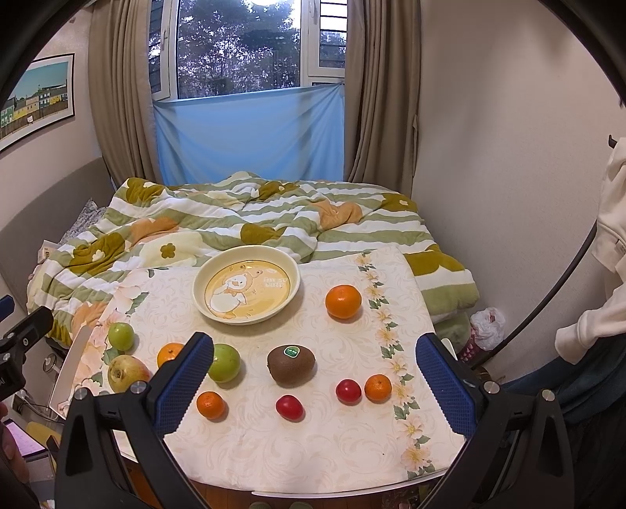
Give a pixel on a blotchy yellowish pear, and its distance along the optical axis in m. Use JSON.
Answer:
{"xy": [125, 372], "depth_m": 0.230}

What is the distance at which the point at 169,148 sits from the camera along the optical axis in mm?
1335

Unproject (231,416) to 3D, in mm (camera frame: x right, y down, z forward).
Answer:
(-108, 195, 258)

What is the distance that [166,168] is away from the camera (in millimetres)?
1410

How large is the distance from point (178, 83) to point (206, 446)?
1.88m

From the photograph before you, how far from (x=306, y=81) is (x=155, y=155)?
1.10 m

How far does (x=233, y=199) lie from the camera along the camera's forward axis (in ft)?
3.69

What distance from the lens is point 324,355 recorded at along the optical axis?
1.111 feet

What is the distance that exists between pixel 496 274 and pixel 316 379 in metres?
0.78

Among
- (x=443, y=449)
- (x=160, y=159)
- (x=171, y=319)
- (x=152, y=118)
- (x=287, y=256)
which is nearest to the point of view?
(x=443, y=449)

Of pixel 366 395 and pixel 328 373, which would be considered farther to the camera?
pixel 328 373

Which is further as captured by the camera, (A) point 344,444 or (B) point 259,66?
(B) point 259,66

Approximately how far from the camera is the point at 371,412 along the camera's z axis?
0.875 feet

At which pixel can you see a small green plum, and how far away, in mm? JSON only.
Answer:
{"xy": [120, 336], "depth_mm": 293}

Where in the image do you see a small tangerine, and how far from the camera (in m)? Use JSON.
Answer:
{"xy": [378, 388], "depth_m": 0.271}

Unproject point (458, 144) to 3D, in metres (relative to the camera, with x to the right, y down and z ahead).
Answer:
(0.646, -0.551, 0.829)

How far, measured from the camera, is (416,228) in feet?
3.09

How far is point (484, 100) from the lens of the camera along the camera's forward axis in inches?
22.75

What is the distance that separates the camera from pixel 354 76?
40.46 inches

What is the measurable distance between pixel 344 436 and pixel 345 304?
0.653 feet
